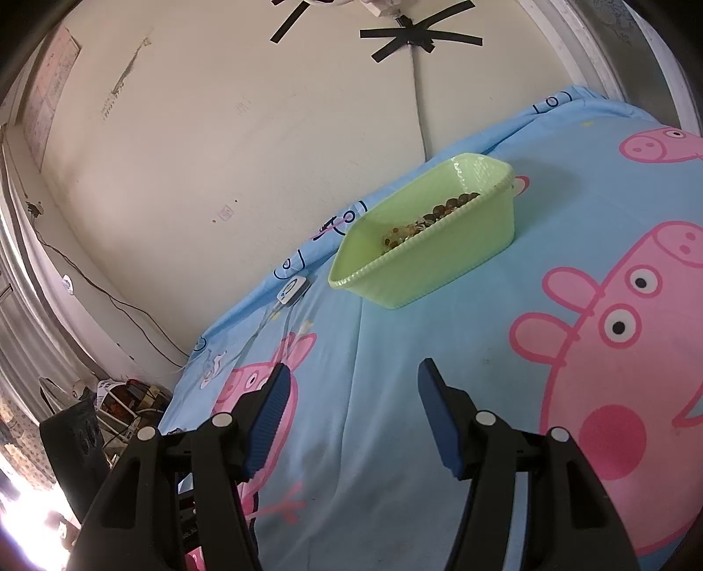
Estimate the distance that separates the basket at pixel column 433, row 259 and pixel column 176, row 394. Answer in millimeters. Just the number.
751

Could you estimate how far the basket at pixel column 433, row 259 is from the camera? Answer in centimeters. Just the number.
18.6

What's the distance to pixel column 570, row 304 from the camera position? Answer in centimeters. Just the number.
11.3

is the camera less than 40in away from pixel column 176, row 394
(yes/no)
Yes.

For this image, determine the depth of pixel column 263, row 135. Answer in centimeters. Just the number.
40.8

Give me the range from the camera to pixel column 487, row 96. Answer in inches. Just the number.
12.6

